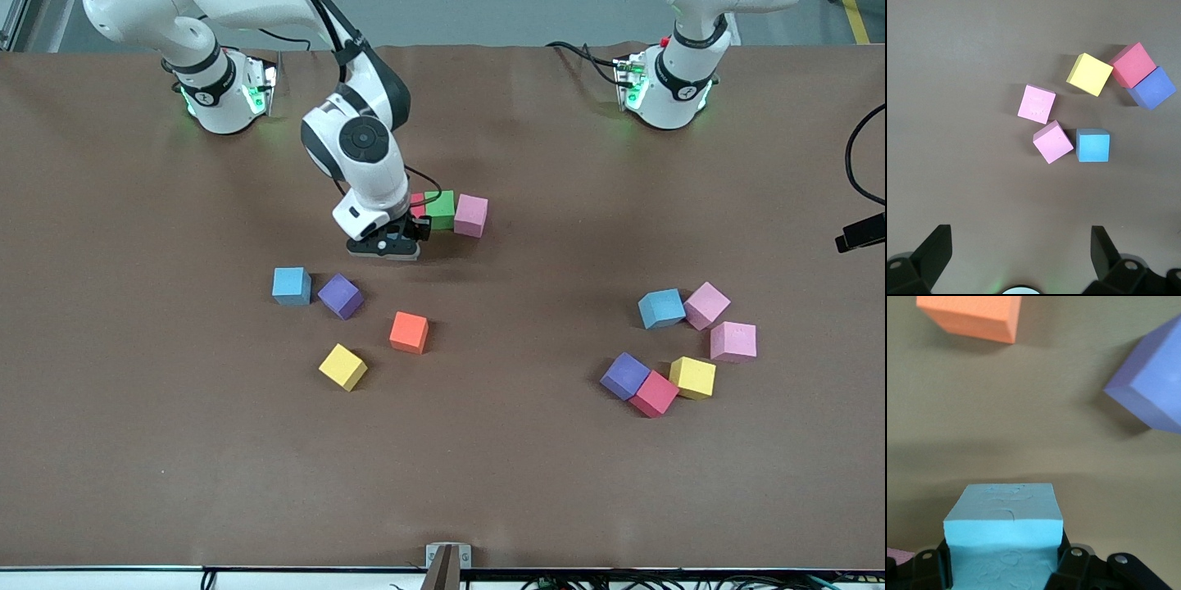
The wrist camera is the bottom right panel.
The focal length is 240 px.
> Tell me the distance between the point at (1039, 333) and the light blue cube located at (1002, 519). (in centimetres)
16.7
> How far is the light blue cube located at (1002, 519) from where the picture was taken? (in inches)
4.6
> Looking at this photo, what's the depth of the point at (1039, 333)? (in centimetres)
21.1
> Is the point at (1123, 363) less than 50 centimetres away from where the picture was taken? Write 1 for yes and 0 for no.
1
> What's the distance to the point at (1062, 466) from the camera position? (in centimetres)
22.9
